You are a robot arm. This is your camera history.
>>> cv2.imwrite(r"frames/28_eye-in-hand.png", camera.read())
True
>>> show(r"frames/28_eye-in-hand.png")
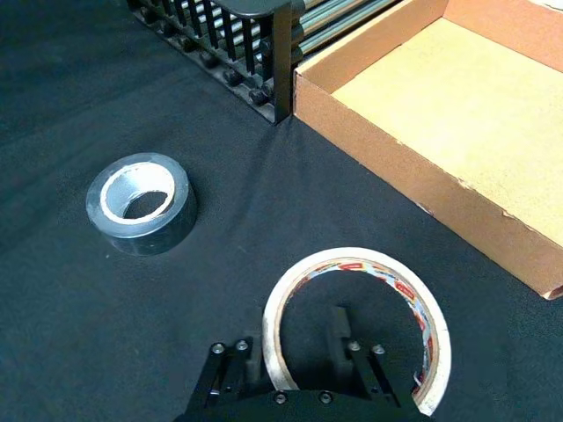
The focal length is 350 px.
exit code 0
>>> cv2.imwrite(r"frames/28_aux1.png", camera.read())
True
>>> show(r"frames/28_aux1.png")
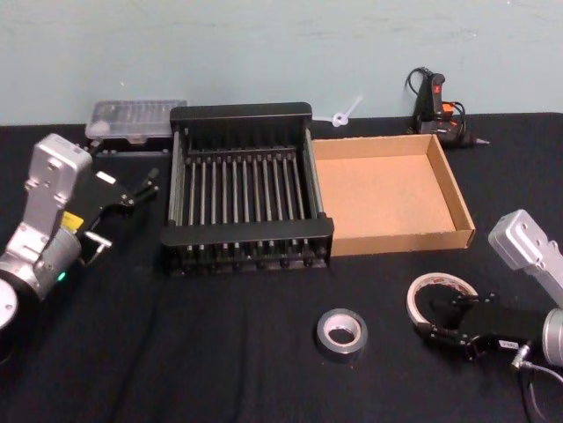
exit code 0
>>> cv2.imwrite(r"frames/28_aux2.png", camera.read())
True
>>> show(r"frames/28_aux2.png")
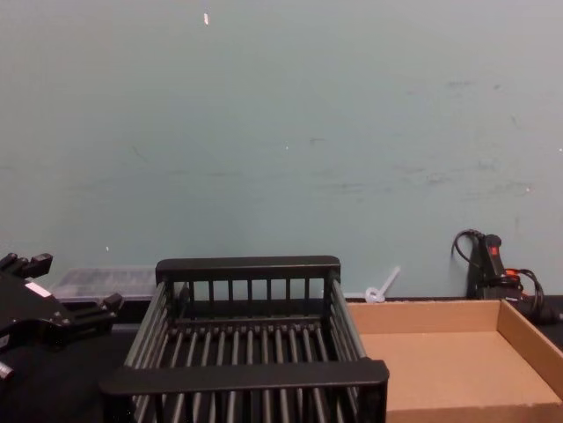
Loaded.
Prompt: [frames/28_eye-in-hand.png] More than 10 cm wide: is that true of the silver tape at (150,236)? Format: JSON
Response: {"answer": false}

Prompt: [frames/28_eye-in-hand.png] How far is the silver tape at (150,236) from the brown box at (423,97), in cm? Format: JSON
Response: {"answer_cm": 22.5}

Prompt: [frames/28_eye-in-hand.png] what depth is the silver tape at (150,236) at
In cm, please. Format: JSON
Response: {"answer_cm": 18.7}

